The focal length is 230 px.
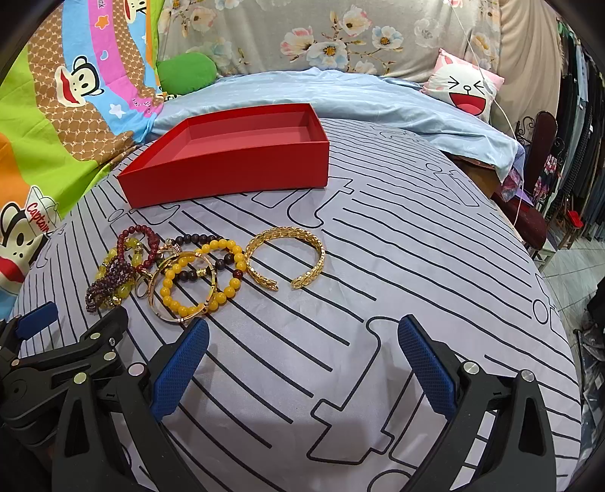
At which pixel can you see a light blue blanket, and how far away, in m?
[340, 94], 0.531 m

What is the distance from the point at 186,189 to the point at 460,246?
10.67 inches

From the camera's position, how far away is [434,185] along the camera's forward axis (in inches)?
9.53

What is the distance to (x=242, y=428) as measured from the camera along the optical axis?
0.303ft

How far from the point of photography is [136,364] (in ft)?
0.205

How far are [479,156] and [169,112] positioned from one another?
34.24 inches

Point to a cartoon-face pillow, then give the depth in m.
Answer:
(469, 90), 0.665 m

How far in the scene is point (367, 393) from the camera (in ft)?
0.345

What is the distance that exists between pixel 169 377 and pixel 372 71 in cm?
143.6

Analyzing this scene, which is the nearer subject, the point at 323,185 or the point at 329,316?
the point at 329,316

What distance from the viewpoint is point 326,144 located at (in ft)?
0.641

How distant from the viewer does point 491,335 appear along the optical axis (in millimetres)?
117

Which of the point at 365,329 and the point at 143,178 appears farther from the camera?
the point at 143,178

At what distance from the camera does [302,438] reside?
3.50 inches

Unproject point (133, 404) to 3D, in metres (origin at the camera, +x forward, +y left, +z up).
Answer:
(0.045, 0.051, -0.044)

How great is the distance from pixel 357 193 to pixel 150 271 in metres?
0.207

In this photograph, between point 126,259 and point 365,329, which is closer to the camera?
point 365,329

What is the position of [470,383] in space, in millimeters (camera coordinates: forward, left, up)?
(53, -55, -42)

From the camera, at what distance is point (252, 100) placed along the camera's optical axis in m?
0.476
